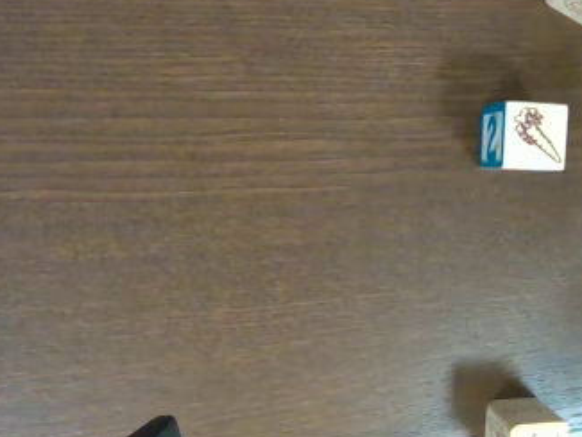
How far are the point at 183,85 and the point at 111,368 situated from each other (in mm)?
130

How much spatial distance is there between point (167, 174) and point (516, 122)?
0.15m

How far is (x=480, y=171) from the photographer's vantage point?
0.908 ft

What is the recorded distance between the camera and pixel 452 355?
0.28 metres

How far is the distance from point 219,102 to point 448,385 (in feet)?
0.58

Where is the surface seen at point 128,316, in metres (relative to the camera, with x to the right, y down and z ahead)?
(-0.071, 0.044, 0.274)

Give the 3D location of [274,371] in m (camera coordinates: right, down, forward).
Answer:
(-0.007, 0.073, 0.280)

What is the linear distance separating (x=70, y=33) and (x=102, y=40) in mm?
12

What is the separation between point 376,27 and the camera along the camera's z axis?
0.881 feet

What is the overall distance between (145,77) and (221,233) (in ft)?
0.24

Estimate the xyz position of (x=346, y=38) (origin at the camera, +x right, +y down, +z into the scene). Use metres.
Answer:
(0.026, -0.082, 0.268)

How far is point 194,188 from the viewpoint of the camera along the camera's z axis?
27.1cm

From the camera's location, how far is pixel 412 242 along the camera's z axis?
0.28 metres

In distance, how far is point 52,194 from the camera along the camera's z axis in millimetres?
268

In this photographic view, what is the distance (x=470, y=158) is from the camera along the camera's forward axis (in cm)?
27.6

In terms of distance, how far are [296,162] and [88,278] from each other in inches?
4.09

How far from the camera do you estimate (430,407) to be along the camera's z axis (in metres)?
0.29

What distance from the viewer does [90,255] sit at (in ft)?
0.89
